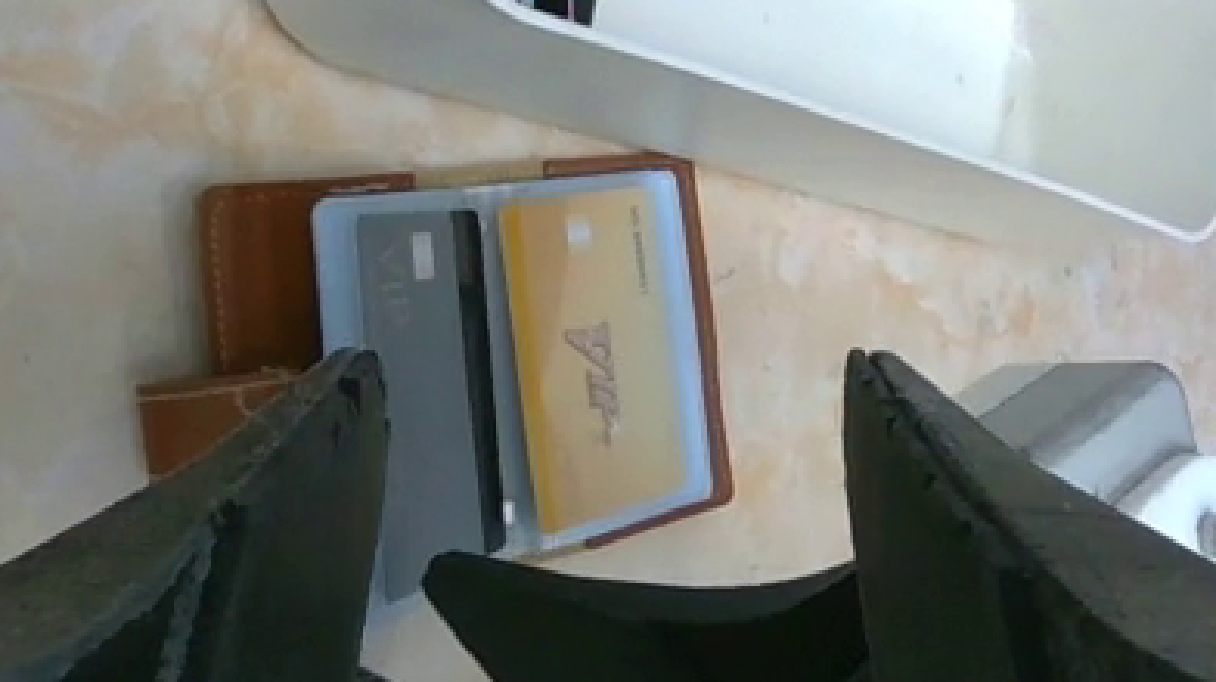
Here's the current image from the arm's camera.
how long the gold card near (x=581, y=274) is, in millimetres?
85 millimeters

